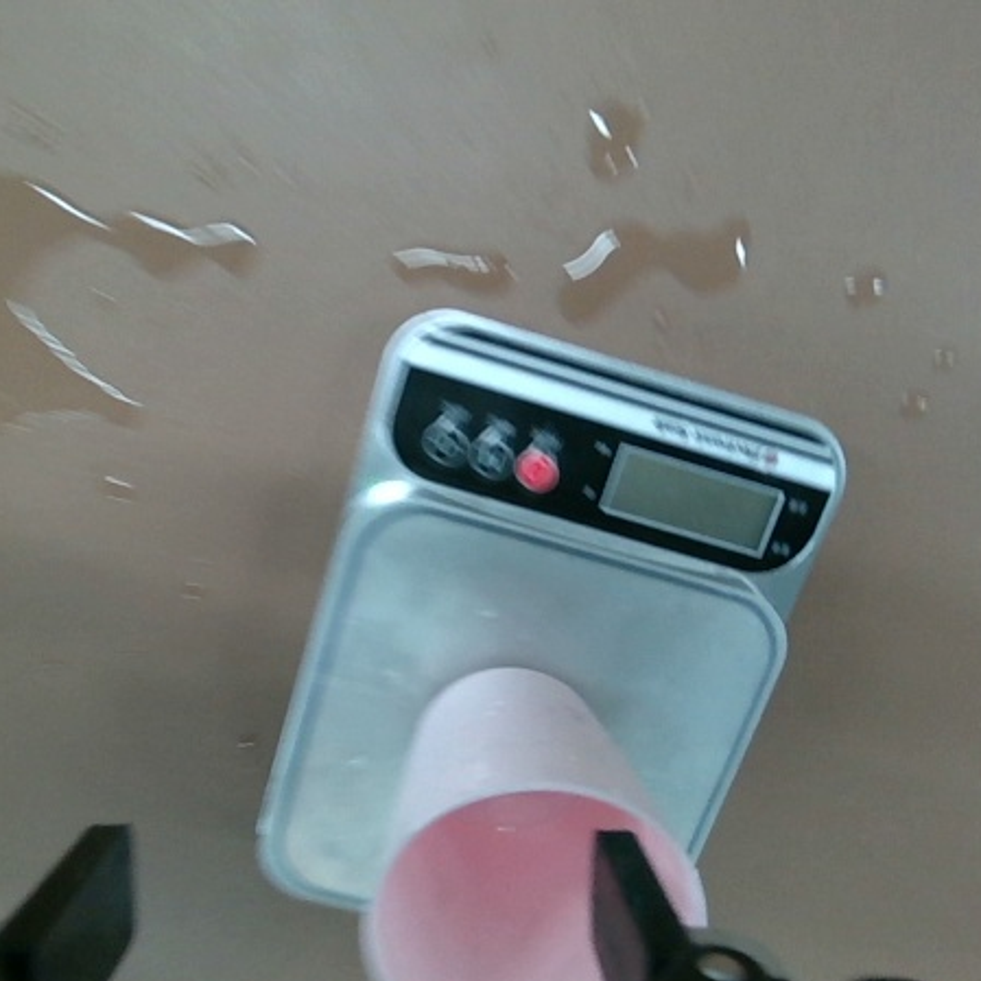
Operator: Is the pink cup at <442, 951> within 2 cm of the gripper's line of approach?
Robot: no
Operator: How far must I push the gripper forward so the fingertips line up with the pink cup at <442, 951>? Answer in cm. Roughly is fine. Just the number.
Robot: 3
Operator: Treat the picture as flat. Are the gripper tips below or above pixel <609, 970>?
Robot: above
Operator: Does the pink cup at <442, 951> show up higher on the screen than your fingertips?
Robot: no
